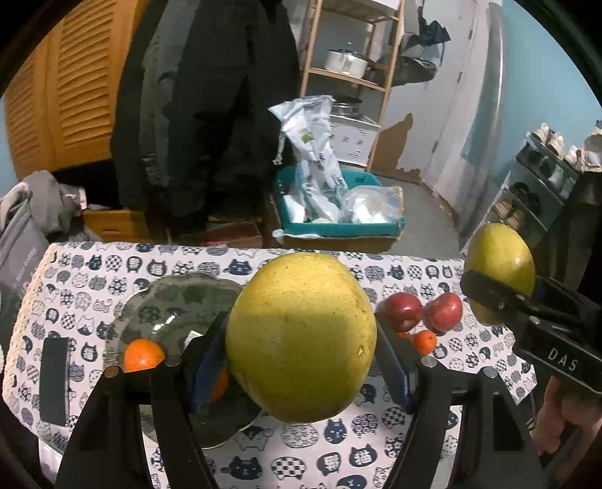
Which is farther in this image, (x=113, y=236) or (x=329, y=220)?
(x=113, y=236)

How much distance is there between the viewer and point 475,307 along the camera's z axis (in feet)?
0.40

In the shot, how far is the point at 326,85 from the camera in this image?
0.80 m

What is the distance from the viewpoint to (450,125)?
1337 millimetres

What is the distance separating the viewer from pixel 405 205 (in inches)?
57.08

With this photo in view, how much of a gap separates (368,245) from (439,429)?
0.61 meters

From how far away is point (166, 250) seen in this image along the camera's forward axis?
1.213 feet

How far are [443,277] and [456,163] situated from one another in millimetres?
1520

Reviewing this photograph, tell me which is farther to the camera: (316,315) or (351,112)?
(351,112)

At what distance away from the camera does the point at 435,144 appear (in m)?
1.52

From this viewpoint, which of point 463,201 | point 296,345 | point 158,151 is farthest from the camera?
point 463,201

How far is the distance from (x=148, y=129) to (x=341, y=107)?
65.3 centimetres

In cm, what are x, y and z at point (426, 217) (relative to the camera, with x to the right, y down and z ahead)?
(87.2, -24.9, 140.2)

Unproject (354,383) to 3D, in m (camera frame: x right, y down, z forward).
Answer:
(0.021, 0.049, 0.075)

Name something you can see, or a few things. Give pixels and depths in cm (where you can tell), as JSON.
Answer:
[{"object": "big yellow-green pomelo", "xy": [301, 335], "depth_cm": 7.6}, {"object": "black phone-like slab", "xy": [55, 380]}, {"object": "small orange", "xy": [424, 341], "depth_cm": 31.3}, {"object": "teal box", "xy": [339, 226], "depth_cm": 54.9}, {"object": "shoe rack", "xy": [534, 188]}, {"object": "green glass bowl", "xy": [181, 301]}]

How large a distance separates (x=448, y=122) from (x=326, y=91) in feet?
4.09

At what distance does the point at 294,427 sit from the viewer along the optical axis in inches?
8.45

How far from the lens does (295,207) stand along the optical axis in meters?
0.61
